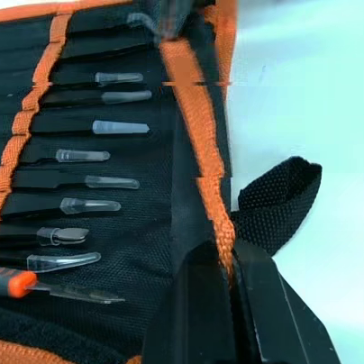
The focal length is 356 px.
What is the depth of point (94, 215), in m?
0.141
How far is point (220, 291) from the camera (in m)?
0.069
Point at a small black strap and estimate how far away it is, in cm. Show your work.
Pixel: (280, 203)
Endpoints: (249, 184), (305, 217)
Size in pixels = √((305 − 249)² + (217 − 184)²) = 65 px
Actual size ≈ 2.2 cm
Distance from the camera = focal length × actual size ÷ size in pixels = 356 × 2.2 ÷ 65 = 12.0 cm
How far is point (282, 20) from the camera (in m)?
0.162
